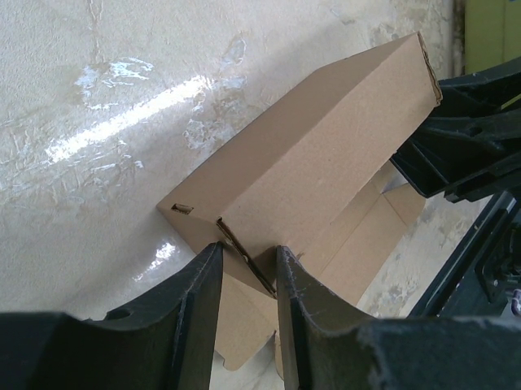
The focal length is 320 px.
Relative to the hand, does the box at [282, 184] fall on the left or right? right
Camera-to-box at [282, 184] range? roughly 14.7 cm
